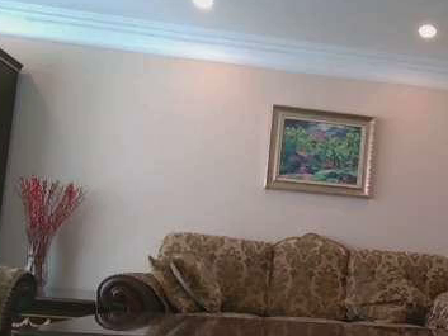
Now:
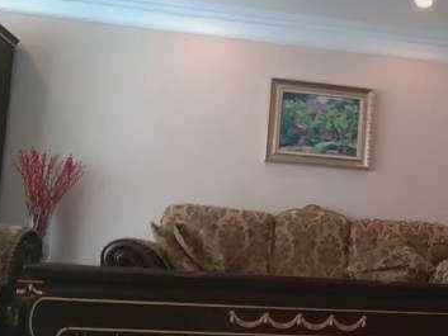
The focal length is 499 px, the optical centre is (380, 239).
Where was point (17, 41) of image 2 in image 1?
[20, 66]
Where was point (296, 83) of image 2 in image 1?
[297, 110]
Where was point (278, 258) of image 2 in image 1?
[276, 288]
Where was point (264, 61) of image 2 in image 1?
[267, 88]
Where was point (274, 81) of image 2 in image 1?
[276, 108]
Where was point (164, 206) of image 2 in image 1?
[163, 235]
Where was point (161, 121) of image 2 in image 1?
[163, 147]
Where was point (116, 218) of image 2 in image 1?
[115, 244]
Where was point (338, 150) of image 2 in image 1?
[338, 178]
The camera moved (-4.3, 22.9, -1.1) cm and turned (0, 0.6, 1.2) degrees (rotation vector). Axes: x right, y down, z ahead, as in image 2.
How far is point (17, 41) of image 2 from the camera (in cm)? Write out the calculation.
Match in image 1: (20, 66)
Lens distortion: too large to triangulate
Estimated depth ≈ 354.7 cm
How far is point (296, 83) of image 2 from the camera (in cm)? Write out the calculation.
Match in image 1: (297, 110)
Lens distortion: small
With the camera's turn undone = (297, 110) rotated by (0, -0.6, -1.2) degrees = (289, 112)
Parallax in y = 112 - 83 = 29 px
Pixels from centre = 112 - 239 = -127 px
Depth = (focal length · move down - pixels from centre · move ahead) / parallax = (499 · 22.9 - (-127) · (-1.1)) / 29 = (11427.1 - 139.7) / 29 = 11287.4 / 29 = 389.2 cm
